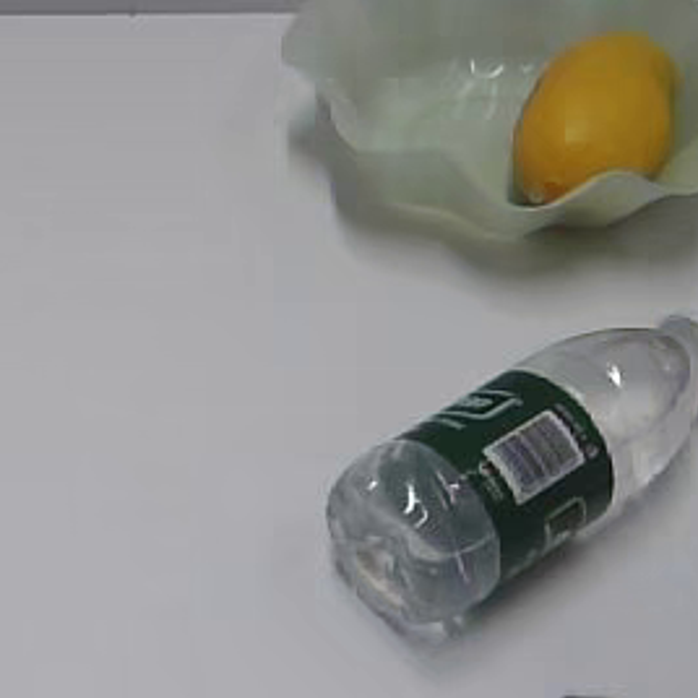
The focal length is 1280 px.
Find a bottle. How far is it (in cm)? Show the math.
Pixel: (446, 509)
Endpoints: (495, 382), (593, 523)
Apparent span = √((593 − 495)² + (523 − 382)²) = 172 px
Real span ≈ 5.6 cm
Depth = focal length × real span ÷ apparent span = 1280 × 5.6 ÷ 172 = 41.7 cm
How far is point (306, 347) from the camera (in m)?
0.517
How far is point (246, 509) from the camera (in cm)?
46.1
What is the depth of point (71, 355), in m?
0.515
